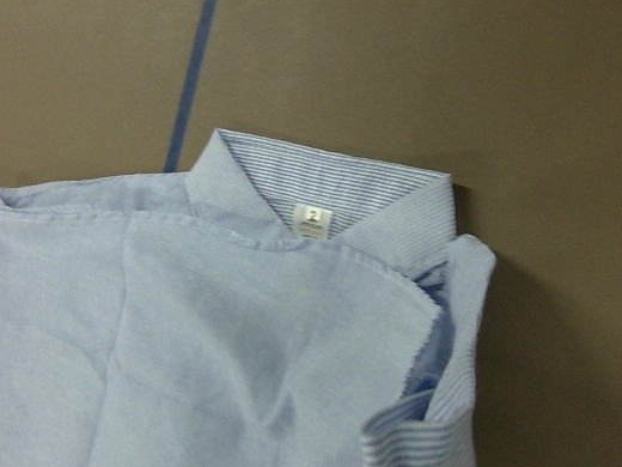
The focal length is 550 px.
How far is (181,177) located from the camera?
0.390m

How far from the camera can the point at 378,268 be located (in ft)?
1.082

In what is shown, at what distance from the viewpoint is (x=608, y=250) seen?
295 mm

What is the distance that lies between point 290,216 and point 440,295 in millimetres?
109

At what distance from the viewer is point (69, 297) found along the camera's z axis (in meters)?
0.431

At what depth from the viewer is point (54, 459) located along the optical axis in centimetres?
42.8

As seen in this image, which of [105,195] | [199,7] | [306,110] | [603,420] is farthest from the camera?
[105,195]

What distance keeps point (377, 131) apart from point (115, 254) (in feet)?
0.698

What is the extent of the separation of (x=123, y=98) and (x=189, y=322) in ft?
0.554

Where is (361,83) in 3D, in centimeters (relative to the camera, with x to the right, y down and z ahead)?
(3.2, -9.4, 34.6)

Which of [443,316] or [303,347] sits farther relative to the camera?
[303,347]

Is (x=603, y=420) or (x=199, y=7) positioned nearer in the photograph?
(x=603, y=420)

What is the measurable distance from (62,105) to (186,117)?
0.111 metres

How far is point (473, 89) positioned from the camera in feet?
1.052

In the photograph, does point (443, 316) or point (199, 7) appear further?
point (199, 7)

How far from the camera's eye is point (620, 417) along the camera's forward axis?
29.1 centimetres

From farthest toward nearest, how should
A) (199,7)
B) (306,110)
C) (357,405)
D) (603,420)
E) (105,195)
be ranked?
(105,195), (199,7), (306,110), (357,405), (603,420)

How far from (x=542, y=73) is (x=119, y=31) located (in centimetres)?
29.5

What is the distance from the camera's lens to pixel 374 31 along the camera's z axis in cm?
34.2

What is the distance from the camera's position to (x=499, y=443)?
1.028 ft

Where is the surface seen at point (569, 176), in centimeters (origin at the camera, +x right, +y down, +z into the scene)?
(14.4, -3.2, 30.2)

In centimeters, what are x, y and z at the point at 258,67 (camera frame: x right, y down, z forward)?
(-3.4, -11.0, 37.2)

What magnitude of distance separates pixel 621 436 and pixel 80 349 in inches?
14.54
